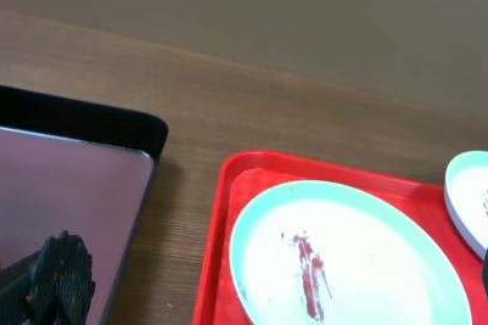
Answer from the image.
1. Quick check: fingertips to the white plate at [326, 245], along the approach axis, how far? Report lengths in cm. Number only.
17.9
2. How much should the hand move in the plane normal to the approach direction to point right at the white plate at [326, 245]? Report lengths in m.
0.033 to the right and 0.170 down
